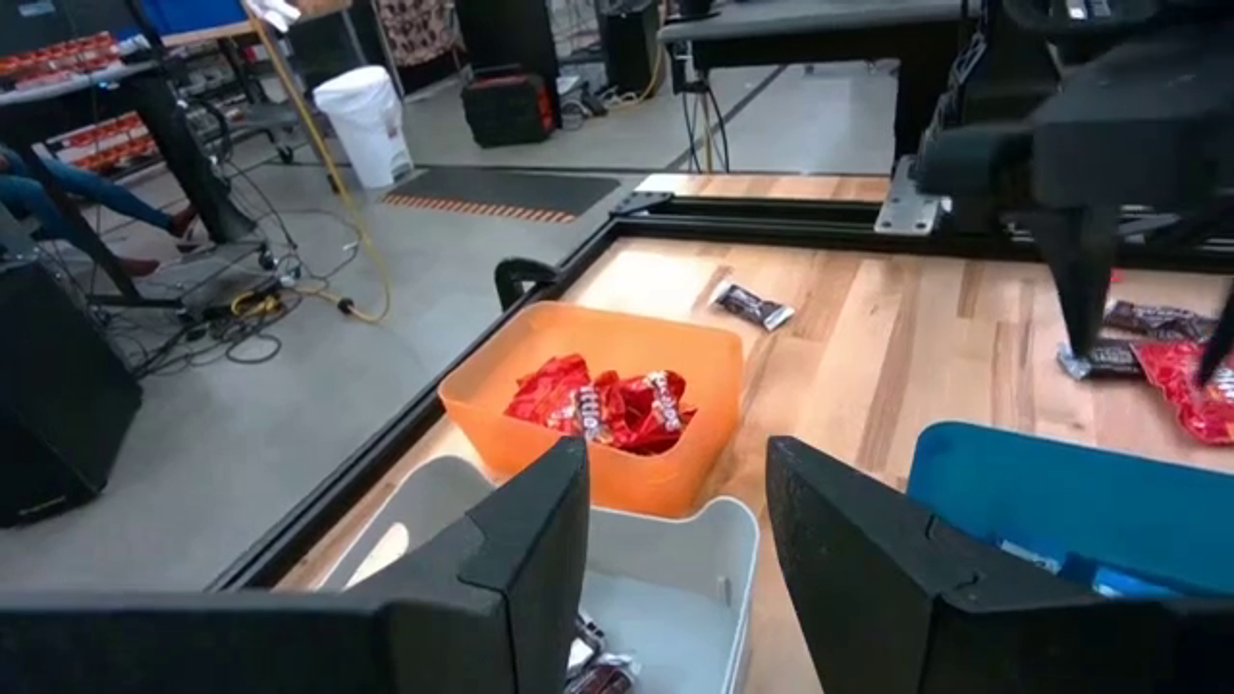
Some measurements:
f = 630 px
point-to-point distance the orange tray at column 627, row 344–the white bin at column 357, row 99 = 3.79 metres.
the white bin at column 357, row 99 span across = 0.39 metres.
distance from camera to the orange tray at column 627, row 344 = 0.47 metres.
